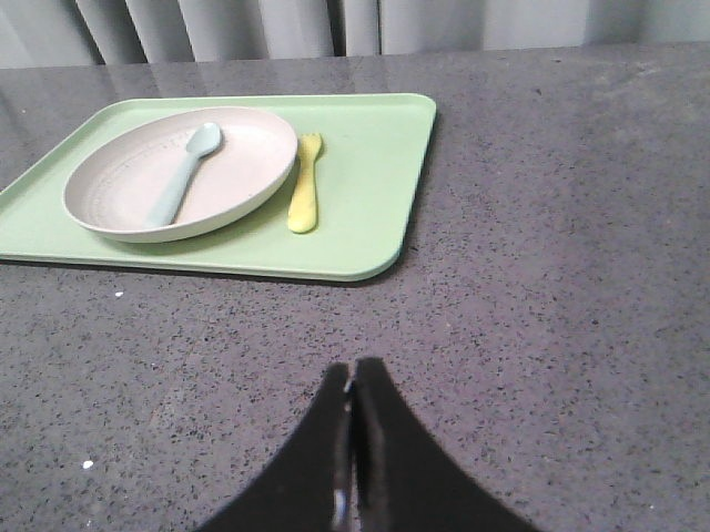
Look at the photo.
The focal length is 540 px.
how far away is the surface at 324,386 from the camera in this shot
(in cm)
Approximately 10.0 centimetres.
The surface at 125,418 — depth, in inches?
Approximately 12.1 inches.
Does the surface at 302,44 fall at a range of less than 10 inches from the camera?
no
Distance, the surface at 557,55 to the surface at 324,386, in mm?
Estimated: 593 millimetres.
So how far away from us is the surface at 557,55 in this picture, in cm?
The depth is 59.4 centimetres.
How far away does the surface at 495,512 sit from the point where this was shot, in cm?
Its depth is about 6.3 centimetres.
